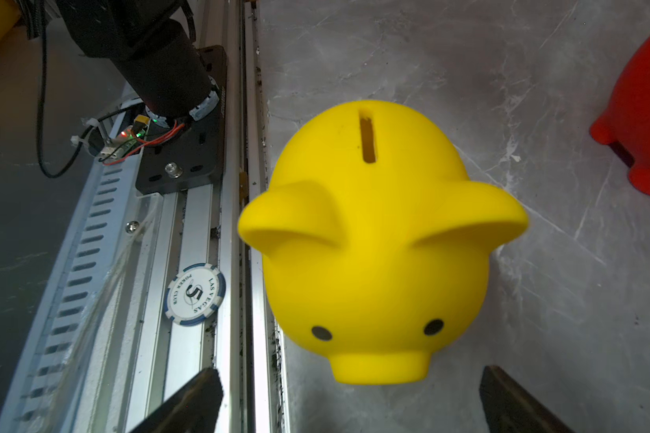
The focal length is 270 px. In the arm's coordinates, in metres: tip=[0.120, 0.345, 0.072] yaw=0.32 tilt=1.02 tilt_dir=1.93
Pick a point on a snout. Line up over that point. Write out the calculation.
Snout: at (380, 365)
Going straight down, the gripper lands at: (352, 382)
Error right in the picture ≈ 0.009 m
Error up in the picture ≈ 0.003 m
Picture right, in the arm's axes = (cos(yaw), sin(yaw)) = (cos(0.32), sin(0.32)) = (0.949, 0.315)
Picture up, in the arm's axes = (-sin(yaw), cos(yaw)) = (-0.315, 0.949)
Move = error right × picture right + error up × picture up = 0.009 × (0.949, 0.315) + 0.003 × (-0.315, 0.949) = (0.008, 0.006) m
New position = tip + move = (0.120, 0.345) + (0.008, 0.006) = (0.128, 0.351) m
Distance to move = √(0.008² + 0.006²) = 0.010 m
Already lined up (within 0.02 m)? 0.010 < 0.02, so yes
